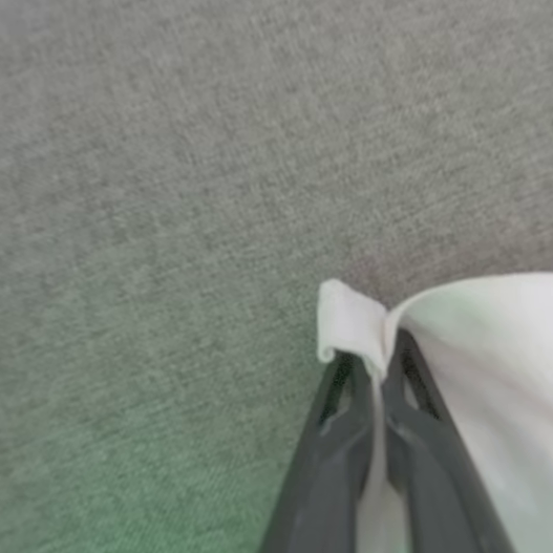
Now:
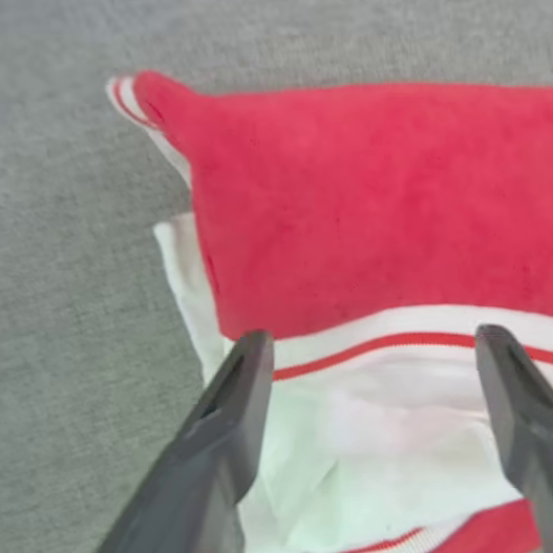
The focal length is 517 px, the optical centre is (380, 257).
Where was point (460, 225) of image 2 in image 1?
out of view
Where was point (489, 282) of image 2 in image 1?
out of view
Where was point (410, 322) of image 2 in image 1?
out of view
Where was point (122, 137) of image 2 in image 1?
out of view
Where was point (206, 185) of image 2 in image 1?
out of view
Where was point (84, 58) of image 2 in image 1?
out of view
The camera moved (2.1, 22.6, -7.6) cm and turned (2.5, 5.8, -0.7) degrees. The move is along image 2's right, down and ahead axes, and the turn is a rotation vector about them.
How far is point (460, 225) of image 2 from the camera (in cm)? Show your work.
In image 1: out of view, so can't triangulate
Depth by eye ≈ 15.7 cm
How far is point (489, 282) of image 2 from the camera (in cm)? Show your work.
In image 1: out of view, so can't triangulate
Depth by eye ≈ 15.9 cm
